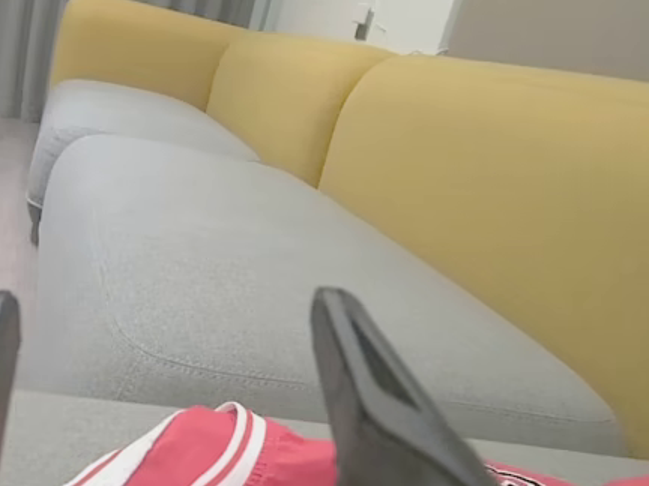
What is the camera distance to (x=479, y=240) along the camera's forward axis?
3.871 feet

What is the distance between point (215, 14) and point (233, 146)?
1939 millimetres

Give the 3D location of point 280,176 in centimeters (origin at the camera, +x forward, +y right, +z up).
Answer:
(156.9, -9.7, 14.2)

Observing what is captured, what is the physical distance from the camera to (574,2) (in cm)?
159.8

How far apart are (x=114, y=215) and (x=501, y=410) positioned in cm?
52.1

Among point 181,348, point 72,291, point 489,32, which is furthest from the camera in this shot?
point 489,32

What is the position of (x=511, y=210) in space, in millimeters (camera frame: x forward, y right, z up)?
(1135, 258, 46)

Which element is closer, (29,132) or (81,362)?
(81,362)

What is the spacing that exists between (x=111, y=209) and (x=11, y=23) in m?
2.80

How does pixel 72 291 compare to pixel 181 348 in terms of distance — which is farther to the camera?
pixel 72 291

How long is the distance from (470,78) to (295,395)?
89.3 cm

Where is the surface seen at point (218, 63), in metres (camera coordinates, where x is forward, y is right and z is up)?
(2.790, -0.405, 0.687)

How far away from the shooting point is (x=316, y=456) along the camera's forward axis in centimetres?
33.4

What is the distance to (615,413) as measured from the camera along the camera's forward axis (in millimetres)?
848

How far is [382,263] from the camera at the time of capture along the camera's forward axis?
101.8 cm

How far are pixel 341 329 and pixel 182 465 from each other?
0.25m

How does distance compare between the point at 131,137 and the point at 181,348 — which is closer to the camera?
the point at 181,348

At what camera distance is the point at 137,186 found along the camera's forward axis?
1.08 metres

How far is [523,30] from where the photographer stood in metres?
1.73

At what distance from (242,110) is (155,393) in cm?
185.5

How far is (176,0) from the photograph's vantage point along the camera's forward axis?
11.696 ft

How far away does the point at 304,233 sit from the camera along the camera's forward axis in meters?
1.04

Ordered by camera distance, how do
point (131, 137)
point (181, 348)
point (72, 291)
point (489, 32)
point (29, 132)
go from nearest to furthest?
point (181, 348) < point (72, 291) < point (131, 137) < point (489, 32) < point (29, 132)
